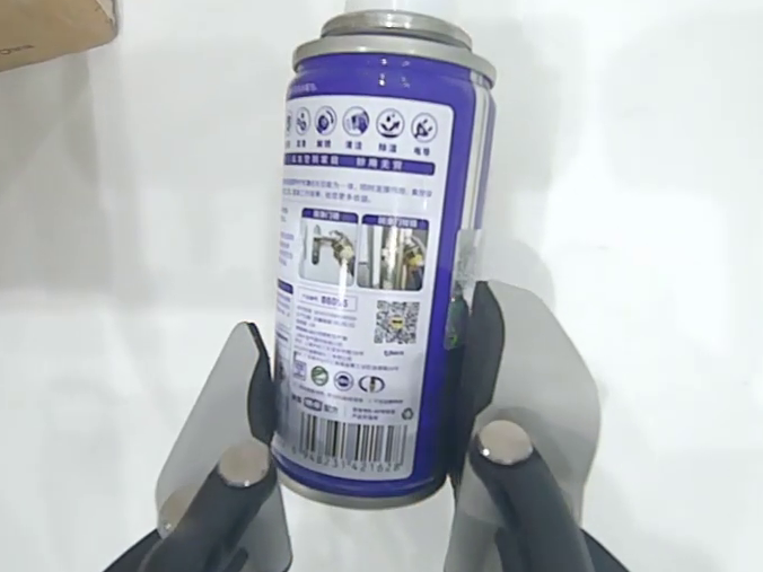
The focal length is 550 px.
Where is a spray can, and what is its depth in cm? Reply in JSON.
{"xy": [387, 100], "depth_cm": 9.1}
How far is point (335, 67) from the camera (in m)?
0.092
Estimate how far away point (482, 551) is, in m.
0.085
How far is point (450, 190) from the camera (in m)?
0.097
